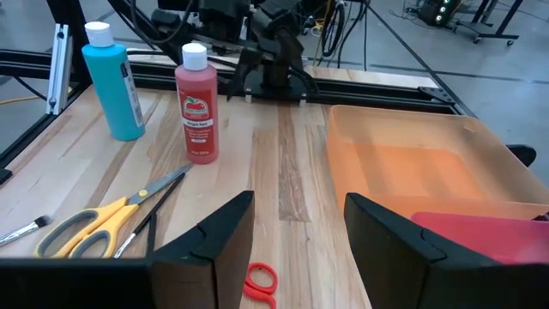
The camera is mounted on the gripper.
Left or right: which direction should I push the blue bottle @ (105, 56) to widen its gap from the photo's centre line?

left

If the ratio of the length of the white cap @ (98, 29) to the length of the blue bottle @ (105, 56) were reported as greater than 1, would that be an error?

yes

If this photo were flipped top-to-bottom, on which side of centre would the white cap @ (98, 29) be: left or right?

left

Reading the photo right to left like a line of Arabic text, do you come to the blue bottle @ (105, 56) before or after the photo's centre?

after

